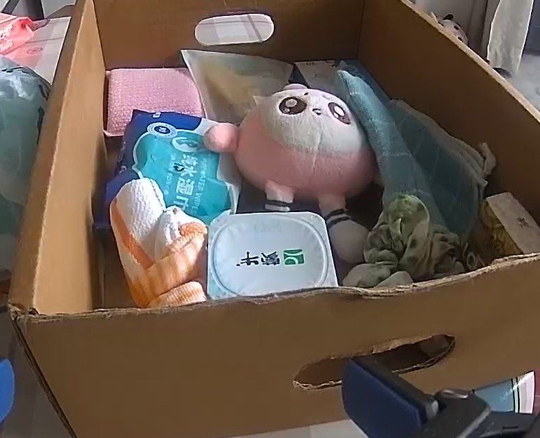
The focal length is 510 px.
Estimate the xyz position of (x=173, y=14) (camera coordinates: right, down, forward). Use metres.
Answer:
(-0.088, -0.200, 0.473)

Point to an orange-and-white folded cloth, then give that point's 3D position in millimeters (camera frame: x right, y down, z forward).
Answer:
[162, 248], at (-57, 16, 273)

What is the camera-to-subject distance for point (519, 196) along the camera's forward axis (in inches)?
12.27

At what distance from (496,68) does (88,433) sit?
181.5cm

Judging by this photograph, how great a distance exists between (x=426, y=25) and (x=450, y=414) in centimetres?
38.5

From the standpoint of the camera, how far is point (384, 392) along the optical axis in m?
0.104

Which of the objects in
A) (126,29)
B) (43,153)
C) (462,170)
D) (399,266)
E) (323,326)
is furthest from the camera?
(126,29)

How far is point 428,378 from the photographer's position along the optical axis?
0.255 meters

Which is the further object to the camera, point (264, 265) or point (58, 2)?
point (58, 2)

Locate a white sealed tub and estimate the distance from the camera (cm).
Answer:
(270, 255), 27.3 cm

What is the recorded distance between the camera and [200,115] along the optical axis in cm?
44.1

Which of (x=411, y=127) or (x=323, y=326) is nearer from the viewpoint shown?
(x=323, y=326)

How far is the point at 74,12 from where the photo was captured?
1.272 feet

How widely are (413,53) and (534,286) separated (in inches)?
10.66

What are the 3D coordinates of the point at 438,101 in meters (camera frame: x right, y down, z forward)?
(0.139, -0.094, 0.400)

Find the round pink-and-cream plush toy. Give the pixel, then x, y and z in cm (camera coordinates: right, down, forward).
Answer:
(301,144), at (2.1, -4.9, 34.3)

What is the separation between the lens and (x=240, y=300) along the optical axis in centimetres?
18.1

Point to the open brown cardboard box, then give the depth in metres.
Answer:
[238,351], 0.201 metres

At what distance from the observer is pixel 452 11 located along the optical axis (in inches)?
64.49

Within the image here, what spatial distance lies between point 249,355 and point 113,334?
57 millimetres

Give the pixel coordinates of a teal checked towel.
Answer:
(397, 130)

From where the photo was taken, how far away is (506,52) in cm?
163.4
